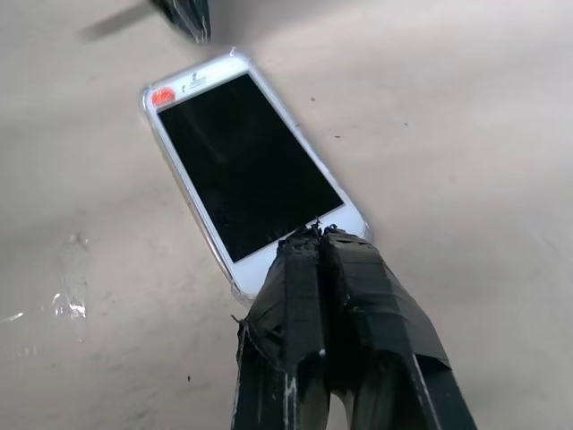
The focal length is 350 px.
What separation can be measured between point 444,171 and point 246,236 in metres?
0.092

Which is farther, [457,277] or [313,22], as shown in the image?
[313,22]

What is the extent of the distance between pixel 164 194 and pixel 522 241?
152 millimetres

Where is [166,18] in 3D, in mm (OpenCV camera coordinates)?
(-64, -110, 196)

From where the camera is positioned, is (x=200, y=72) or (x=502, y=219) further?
(x=200, y=72)

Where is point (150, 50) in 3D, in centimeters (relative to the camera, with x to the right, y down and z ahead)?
(-7.1, -8.9, 19.0)

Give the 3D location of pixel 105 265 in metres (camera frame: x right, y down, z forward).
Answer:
(-0.074, 0.021, 0.148)

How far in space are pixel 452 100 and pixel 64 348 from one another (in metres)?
0.203

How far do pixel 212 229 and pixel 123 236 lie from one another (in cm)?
4.0

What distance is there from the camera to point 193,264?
0.146 m

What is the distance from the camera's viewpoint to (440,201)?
15.2cm

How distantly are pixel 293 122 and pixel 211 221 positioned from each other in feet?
0.206

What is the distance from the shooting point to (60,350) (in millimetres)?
135

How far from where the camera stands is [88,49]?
19.1 centimetres

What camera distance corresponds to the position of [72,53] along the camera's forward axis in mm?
191

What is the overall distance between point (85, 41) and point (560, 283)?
0.836ft

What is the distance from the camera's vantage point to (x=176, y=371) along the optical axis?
130 mm

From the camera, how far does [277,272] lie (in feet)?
0.244

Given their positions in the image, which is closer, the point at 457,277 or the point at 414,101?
the point at 457,277

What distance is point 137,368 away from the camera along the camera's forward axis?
13.1cm

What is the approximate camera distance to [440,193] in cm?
15.3
